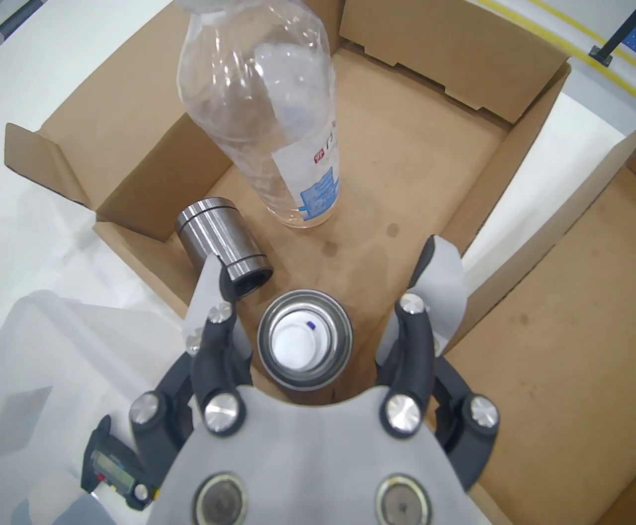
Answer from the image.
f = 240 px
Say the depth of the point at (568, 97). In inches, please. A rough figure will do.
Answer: Around 9 in.
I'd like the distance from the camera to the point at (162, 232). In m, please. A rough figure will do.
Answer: Around 0.21 m.
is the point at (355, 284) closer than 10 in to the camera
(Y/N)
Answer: Y.
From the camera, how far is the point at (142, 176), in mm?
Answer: Around 176 mm.
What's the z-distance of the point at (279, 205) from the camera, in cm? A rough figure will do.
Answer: Around 16 cm.
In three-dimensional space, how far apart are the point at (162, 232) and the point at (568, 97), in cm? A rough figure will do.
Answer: Around 43 cm.
